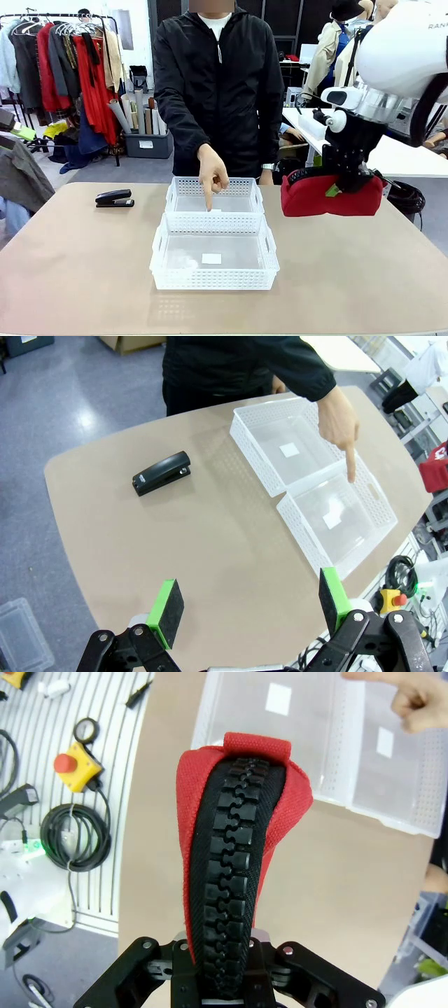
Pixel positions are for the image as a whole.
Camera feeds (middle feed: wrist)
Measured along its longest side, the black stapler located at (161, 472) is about 0.12 m.
